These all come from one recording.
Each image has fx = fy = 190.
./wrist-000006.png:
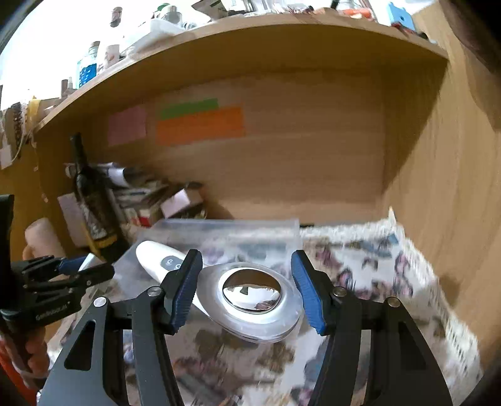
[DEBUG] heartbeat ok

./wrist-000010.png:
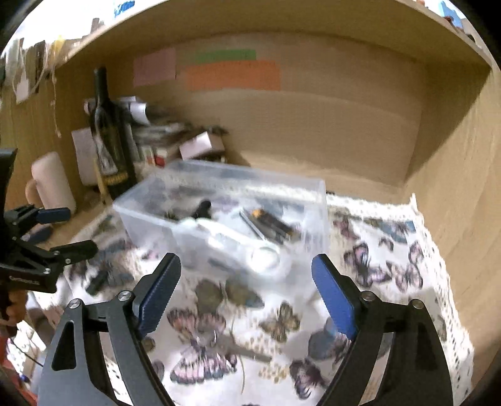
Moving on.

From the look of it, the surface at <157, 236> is 8.2 in from the camera.
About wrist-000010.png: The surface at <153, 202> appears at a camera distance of 13.1 in.
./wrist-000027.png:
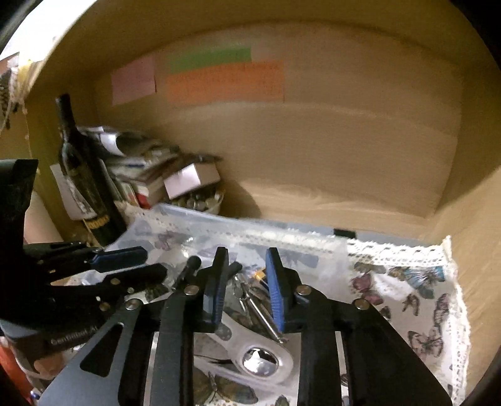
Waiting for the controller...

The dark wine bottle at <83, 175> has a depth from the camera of 8.7 in.
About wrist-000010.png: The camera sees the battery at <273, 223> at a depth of 11.1 in.
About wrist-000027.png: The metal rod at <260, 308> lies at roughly 7.4 in from the camera.
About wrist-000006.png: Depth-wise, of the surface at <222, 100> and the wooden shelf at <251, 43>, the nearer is the wooden shelf at <251, 43>.
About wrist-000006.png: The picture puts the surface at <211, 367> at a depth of 6.3 in.
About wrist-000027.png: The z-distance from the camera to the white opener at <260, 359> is 4.8 in.
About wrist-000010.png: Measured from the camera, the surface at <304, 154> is 15.1 in away.
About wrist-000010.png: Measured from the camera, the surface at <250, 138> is 15.7 in away.
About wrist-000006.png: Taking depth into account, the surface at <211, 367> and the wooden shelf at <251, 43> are 14.8 in apart.
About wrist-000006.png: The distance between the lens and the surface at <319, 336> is 7.1 in.
